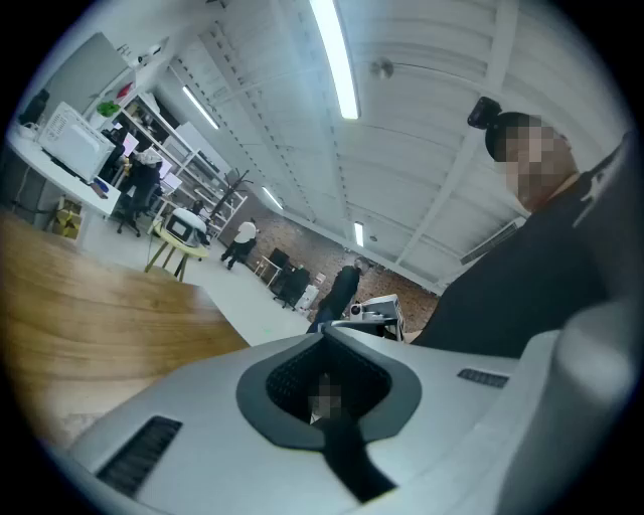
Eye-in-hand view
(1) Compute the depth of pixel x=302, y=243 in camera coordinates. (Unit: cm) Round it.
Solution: 502 centimeters
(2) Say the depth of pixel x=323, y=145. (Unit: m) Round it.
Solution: 1.94 meters
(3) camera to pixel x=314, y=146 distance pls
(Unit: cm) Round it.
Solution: 226 centimeters
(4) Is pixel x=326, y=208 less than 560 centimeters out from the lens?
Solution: yes
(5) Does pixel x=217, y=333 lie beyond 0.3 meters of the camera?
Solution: yes
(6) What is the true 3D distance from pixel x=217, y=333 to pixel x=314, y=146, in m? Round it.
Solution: 2.82 meters
